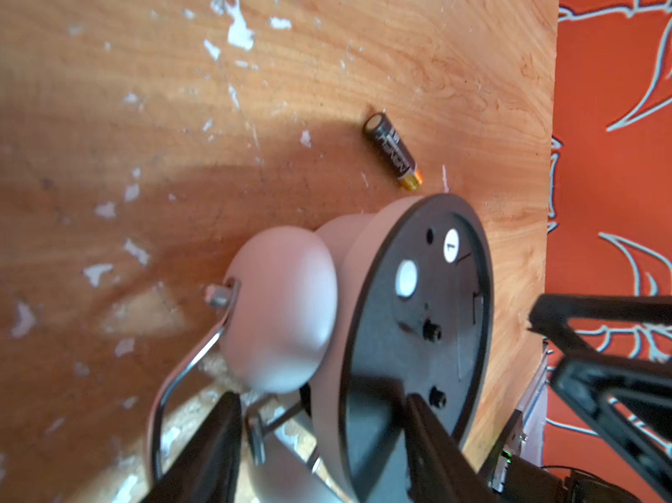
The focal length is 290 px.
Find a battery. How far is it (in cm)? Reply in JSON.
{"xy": [380, 130], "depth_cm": 14.8}
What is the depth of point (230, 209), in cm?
10.7
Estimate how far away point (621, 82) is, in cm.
45.4
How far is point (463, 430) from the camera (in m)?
0.14
